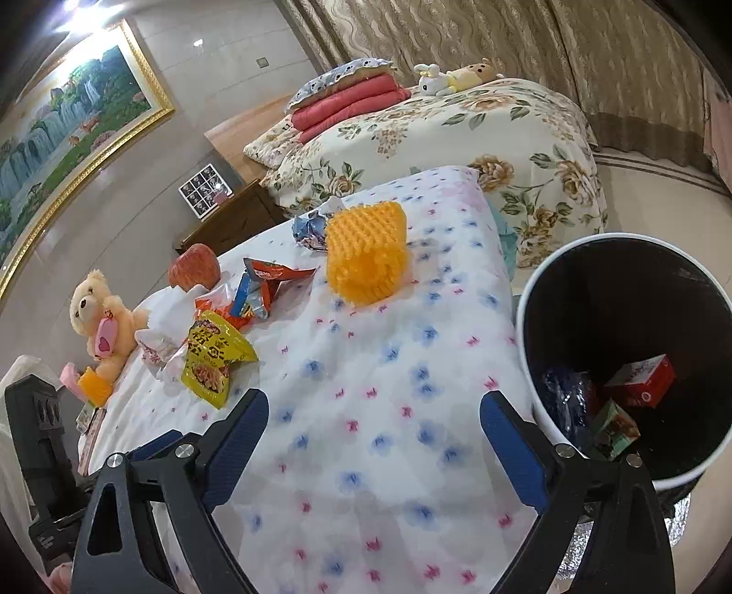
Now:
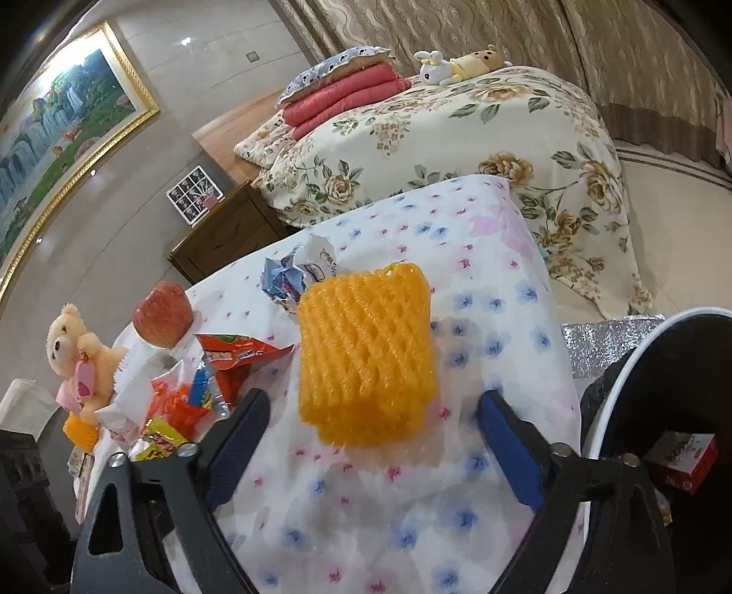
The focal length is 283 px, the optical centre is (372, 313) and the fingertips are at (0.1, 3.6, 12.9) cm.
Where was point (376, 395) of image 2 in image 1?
[374, 250]
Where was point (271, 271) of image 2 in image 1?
[300, 222]
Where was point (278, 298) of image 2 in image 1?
[306, 238]
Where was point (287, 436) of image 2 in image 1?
[309, 315]
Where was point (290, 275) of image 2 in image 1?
[315, 223]
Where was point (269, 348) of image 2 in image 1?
[296, 272]
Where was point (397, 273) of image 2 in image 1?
[386, 205]
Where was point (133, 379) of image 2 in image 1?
[172, 307]
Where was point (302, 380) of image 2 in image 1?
[329, 257]
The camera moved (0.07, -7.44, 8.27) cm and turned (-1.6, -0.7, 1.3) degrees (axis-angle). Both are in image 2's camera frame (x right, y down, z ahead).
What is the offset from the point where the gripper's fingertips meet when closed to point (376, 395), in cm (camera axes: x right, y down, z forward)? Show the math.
Match in image 1: (374, 250)
Lens distortion: small
Corrected for the turn = (374, 250) rotated by (1.6, 0.7, -1.3) degrees = (376, 242)
Shift in y = 242 − 395 = -153 px
Pixels from centre = 242 − 313 = -71 px
Depth = (focal length × move down − pixels from centre × move ahead) ÷ shift = (283 × (-7.44) − (-71) × 8.27) ÷ (-153) = (-2105.52 − (-587.17)) ÷ (-153) = -1518.35 ÷ (-153) = 9.9 cm
Right of the camera = (x − centre x) × depth ÷ focal length = (376 − 372) × 9.9 ÷ 283 = 0.1 cm
Down from the camera = (y − centre y) × depth ÷ focal length = (395 − 313) × 9.9 ÷ 283 = 2.9 cm
From the fingertips = (right, down, depth) − fingertips = (0.1, 2.9, 9.9) − (0.1, 3.6, 12.9) = (0.0, -0.7, -3.0) cm
Would the fingertips close on that exact spot? maybe
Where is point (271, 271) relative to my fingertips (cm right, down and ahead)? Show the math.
Match in image 1: (300, 222)
Lens distortion: too large to triangulate
Depth ≈ 21.1 cm
Right of the camera ≈ -7.9 cm
Down from the camera ≈ -3.3 cm
From the fingertips = (right, down, depth) − fingertips = (-7.9, -3.3, 21.1) − (0.1, 3.6, 12.9) = (-8.0, -6.9, 8.2) cm
Would the fingertips close on that exact spot? no
